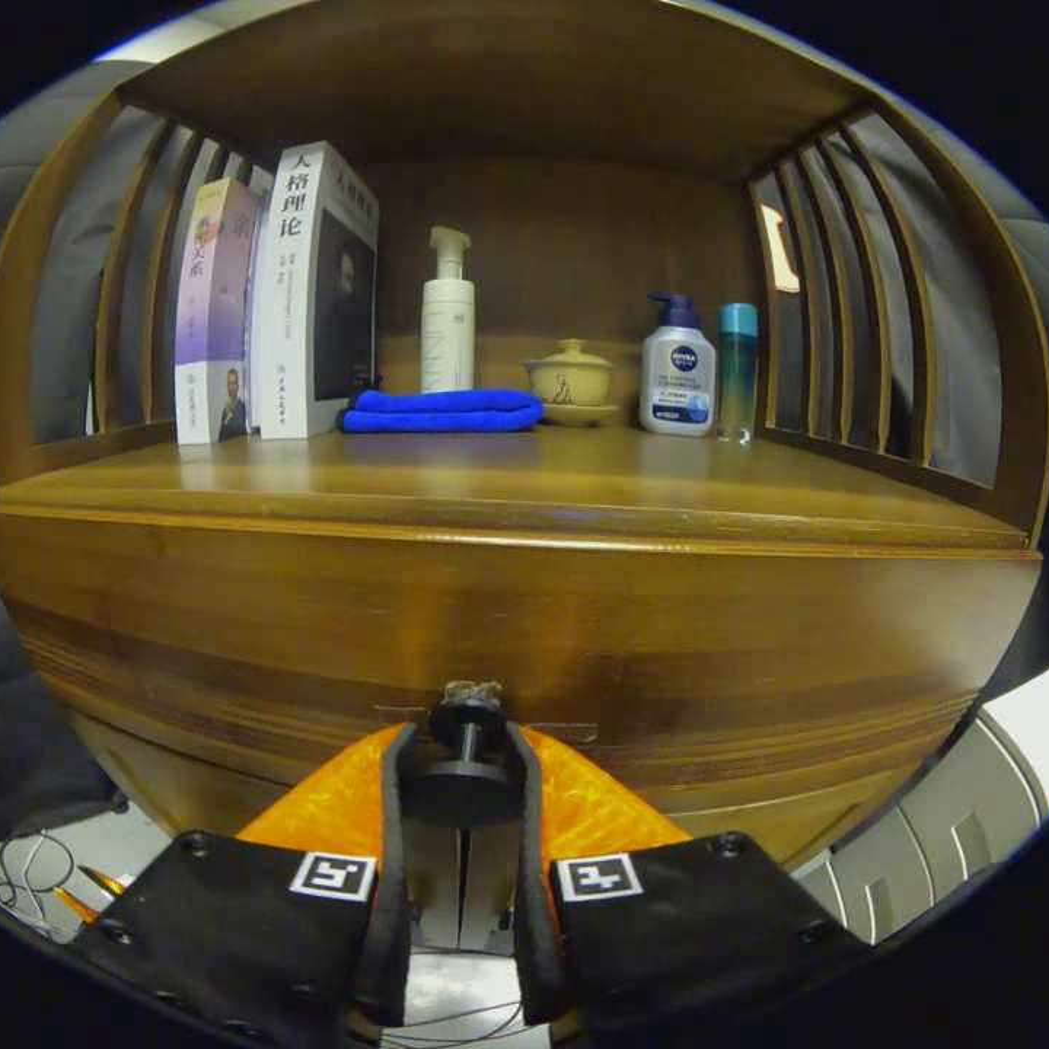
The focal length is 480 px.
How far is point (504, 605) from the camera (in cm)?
13.1
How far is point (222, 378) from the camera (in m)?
0.28
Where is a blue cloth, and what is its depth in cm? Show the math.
Position in the image: (442, 411)
Endpoints: (344, 410), (544, 410)
Size in the image = 544 - 344 = 200 px
Physical size ≈ 13.3 cm
Depth = focal length × physical size / size in the image = 480 × 13.3 / 200 = 31.9 cm
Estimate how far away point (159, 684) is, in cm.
16.0
